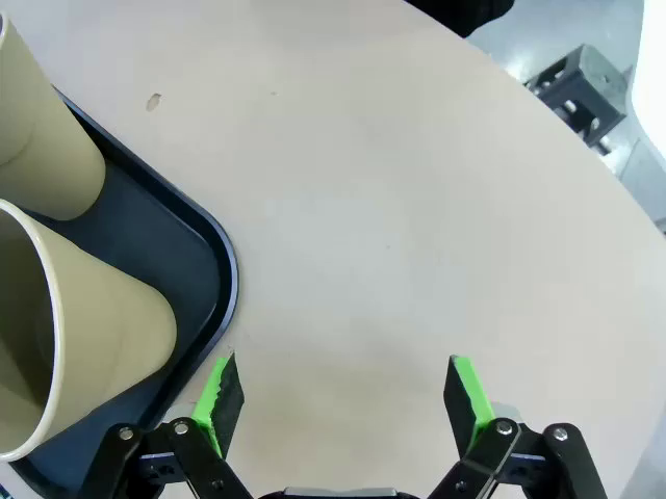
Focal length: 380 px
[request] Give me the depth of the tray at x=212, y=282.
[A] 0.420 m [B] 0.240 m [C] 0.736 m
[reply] B
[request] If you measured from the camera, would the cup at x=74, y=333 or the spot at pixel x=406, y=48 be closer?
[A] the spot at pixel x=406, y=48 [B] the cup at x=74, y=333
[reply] B
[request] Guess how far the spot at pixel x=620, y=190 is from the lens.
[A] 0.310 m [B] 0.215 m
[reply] A
